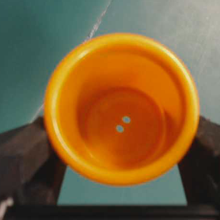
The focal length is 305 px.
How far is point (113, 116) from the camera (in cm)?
15.8
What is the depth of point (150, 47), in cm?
11.5
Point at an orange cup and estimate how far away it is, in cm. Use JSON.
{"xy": [121, 108], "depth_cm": 15.8}
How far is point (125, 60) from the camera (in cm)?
12.6
